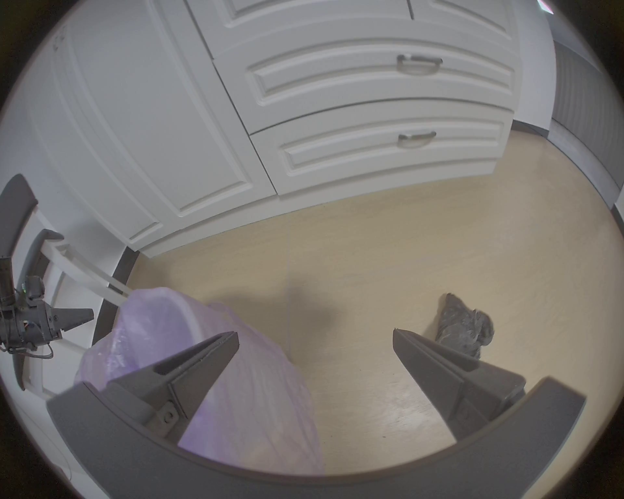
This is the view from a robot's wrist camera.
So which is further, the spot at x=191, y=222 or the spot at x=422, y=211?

The spot at x=191, y=222

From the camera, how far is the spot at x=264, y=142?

34 centimetres

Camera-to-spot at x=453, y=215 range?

37 centimetres

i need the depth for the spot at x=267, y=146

35 centimetres

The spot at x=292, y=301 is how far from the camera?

36 centimetres

